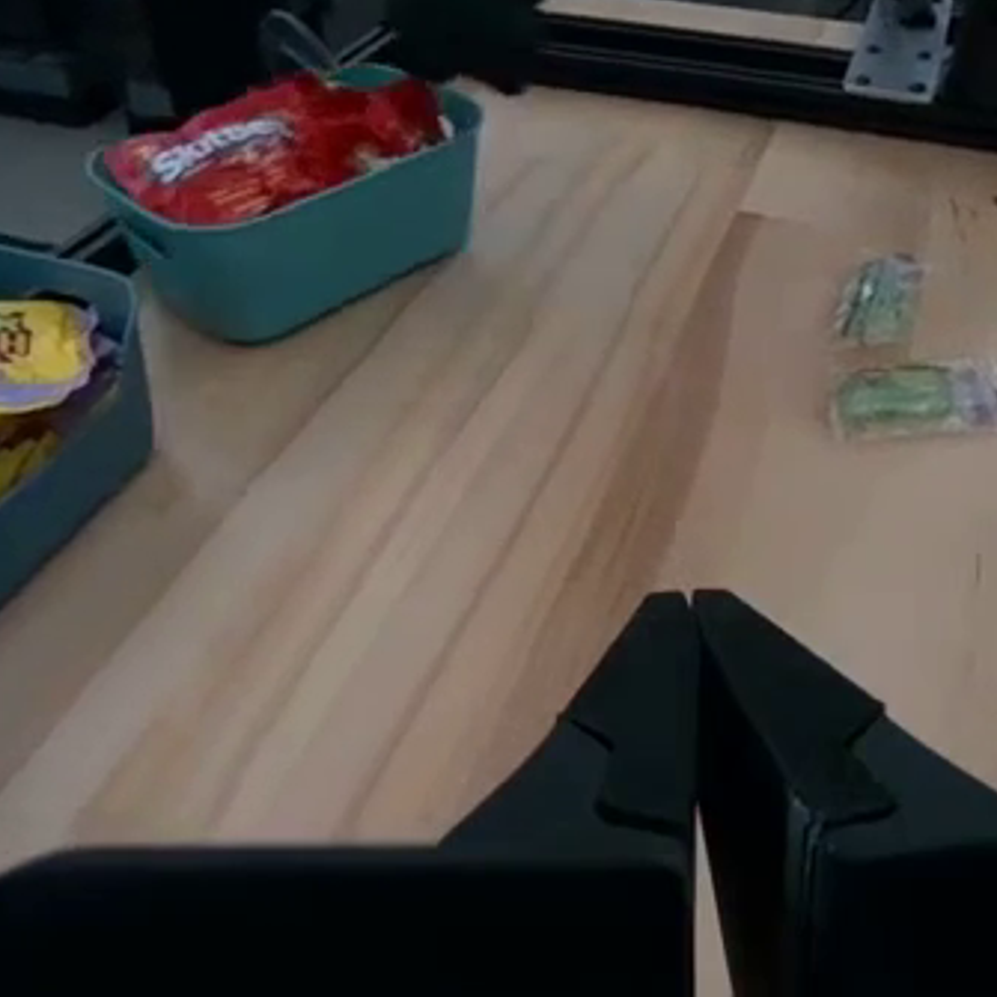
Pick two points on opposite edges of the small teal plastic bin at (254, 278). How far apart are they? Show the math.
Real size ≈ 13.9 cm
Opposite edges: (136, 255), (470, 193)
Size in the image = √((470 - 136)² + (255 - 193)²) = 340 px
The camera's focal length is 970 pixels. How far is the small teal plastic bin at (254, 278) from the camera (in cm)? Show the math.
Distance from the camera = focal length × real size / size in the image = 970 × 13.9 / 340 = 39.7 cm
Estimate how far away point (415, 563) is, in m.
0.310
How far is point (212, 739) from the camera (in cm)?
26.3
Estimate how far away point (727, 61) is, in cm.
59.4
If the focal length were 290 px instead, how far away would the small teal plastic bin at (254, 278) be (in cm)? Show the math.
Distance from the camera = focal length × real size / size in the image = 290 × 13.9 / 340 = 11.9 cm
